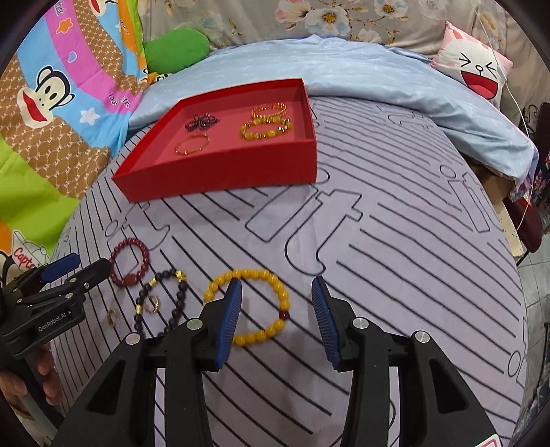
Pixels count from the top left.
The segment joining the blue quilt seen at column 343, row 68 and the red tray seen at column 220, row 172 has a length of 0.45 m.
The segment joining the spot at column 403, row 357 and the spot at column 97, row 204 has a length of 0.41 m.
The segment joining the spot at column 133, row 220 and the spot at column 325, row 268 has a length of 0.22 m.
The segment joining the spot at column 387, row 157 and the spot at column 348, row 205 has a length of 0.10 m.
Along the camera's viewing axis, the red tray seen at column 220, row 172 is 0.20 m out.
